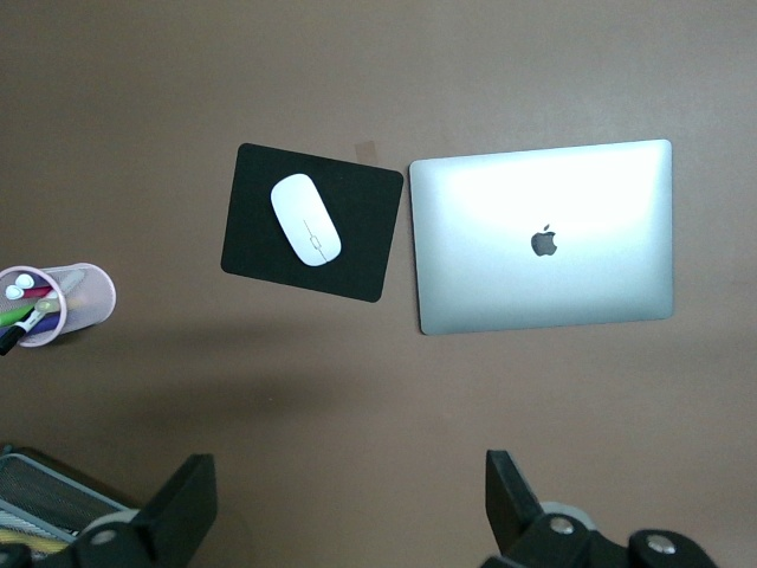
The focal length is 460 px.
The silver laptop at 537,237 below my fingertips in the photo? nope
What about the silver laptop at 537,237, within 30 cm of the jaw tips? nope
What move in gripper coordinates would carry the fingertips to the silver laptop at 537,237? right: 19.4 cm; up: 9.0 cm; forward: 38.8 cm
